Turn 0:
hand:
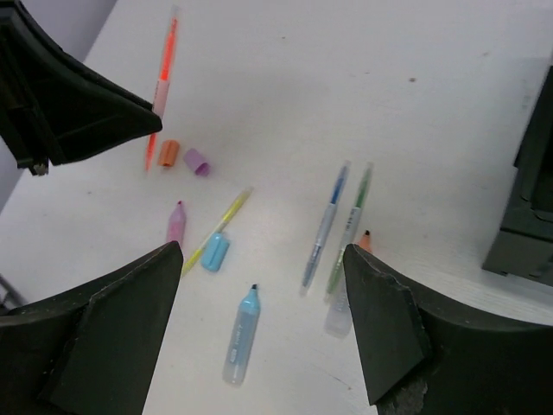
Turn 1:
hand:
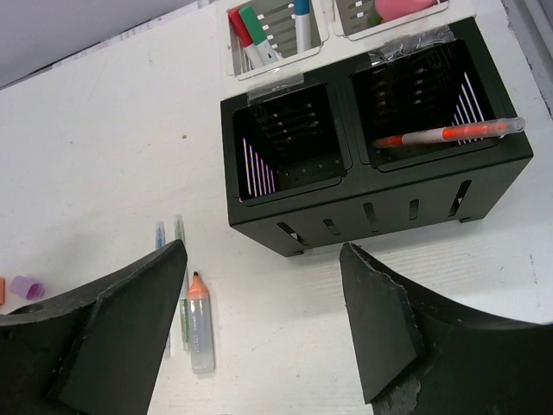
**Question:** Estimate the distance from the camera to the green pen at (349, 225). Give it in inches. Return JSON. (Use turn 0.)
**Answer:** {"estimate_in": 13.9}

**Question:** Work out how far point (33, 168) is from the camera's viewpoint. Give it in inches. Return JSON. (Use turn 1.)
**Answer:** {"estimate_in": 20.9}

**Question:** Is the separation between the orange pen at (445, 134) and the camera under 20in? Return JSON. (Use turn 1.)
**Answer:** {"estimate": true}

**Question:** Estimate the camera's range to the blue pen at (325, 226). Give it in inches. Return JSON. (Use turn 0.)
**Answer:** {"estimate_in": 14.5}

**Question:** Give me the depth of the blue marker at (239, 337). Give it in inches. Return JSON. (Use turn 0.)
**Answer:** {"estimate_in": 14.3}

